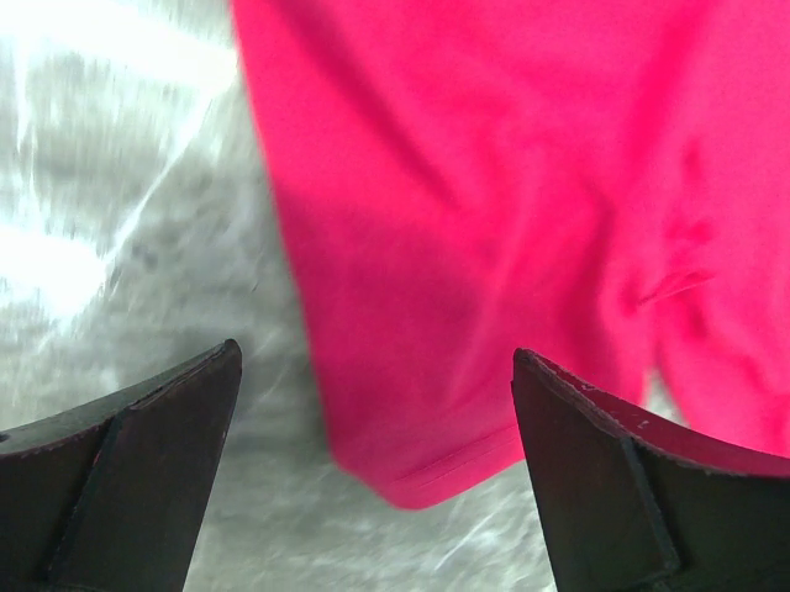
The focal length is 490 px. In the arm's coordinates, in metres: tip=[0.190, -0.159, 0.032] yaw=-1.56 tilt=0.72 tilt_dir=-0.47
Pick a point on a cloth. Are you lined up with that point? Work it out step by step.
Cloth: at (547, 178)
Going straight down, the gripper lands at: (354, 336)
Offset right in the picture ≈ 0.073 m
Offset up in the picture ≈ 0.053 m
Picture right, in the arm's axes = (cos(yaw), sin(yaw)) = (cos(-1.56), sin(-1.56)) = (0.011, -1.000)
Picture up, in the arm's axes = (-sin(yaw), cos(yaw)) = (1.000, 0.011)
Move = offset right × picture right + offset up × picture up = 0.073 × (0.011, -1.000) + 0.053 × (1.000, 0.011) = (0.054, -0.072) m
Target = tip + move = (0.190, -0.159) + (0.054, -0.072) = (0.244, -0.231) m
Length of the move = √(0.054² + (-0.072)²) = 0.090 m
Lined up (within 0.02 m)? 0.090 ≥ 0.02, so no
